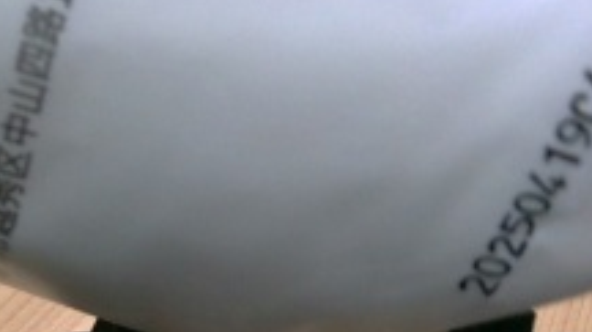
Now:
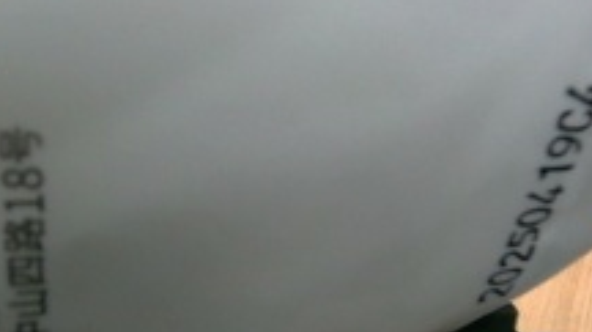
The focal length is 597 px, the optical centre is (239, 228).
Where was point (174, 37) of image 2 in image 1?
out of view
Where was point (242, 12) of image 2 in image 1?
out of view
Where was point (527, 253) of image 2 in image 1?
on the gripper
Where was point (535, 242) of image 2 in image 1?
on the gripper
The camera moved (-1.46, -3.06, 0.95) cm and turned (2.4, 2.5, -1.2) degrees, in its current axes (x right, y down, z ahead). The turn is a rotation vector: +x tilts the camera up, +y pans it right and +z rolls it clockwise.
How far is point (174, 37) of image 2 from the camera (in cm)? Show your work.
In image 1: out of view, so can't triangulate
Depth by eye ≈ 4.3 cm
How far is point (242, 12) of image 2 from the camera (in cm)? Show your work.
In image 1: out of view, so can't triangulate
Depth by eye ≈ 4.4 cm
